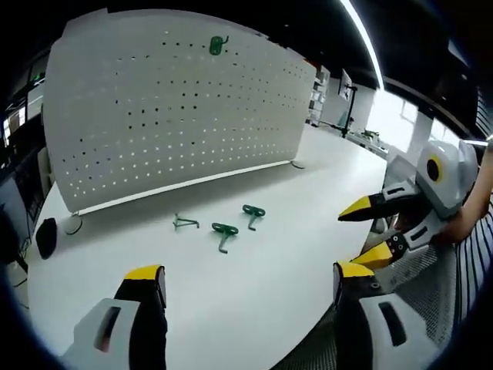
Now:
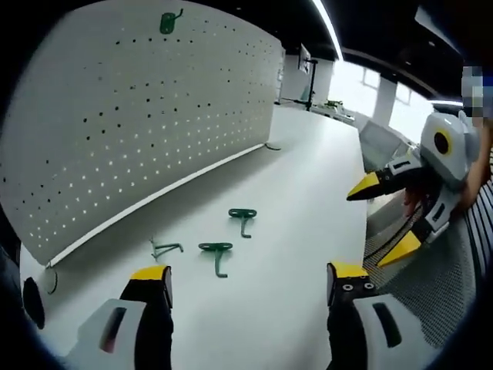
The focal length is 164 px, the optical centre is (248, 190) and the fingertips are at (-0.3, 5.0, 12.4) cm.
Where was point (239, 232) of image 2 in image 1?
[247, 224]
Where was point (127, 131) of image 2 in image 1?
[164, 129]
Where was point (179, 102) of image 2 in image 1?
[218, 113]
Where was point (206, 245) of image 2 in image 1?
[218, 226]
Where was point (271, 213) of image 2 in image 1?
[280, 218]
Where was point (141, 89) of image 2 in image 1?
[184, 96]
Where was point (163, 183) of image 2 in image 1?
[186, 177]
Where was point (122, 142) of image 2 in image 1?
[157, 136]
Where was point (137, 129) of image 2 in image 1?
[173, 129]
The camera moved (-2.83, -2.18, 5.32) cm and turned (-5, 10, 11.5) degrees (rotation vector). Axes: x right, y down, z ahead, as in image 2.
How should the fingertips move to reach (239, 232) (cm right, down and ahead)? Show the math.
Same point in image 1: (247, 224)
Lens distortion: small
Corrected for the turn = (247, 224) rotated by (5, -10, -11.5) degrees = (224, 212)
Parallax in y = 212 - 232 = -20 px
Pixels from centre = 212 - 190 = 22 px
Depth = (focal length · move down - pixels from centre · move ahead) / parallax = (164 · (-2.18) - 22 · 5.32) / (-20) = (-357.52 - 117.04) / (-20) = -474.56 / (-20) = 23.7 cm
Right of the camera ≈ -1.3 cm
Down from the camera ≈ 6.3 cm
From the fingertips = (right, down, depth) - fingertips = (-1.3, 6.3, 23.7) - (-0.3, 5.0, 12.4) = (-1.0, 1.3, 11.3) cm
Between the fingers? no
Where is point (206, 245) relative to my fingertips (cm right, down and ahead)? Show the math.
Same point in image 1: (218, 226)
Lens distortion: too large to triangulate
Estimated depth ≈ 19.5 cm
Right of the camera ≈ -5.2 cm
Down from the camera ≈ 7.0 cm
From the fingertips = (right, down, depth) - fingertips = (-5.2, 7.0, 19.5) - (-0.3, 5.0, 12.4) = (-4.9, 2.0, 7.1) cm
Between the fingers? no
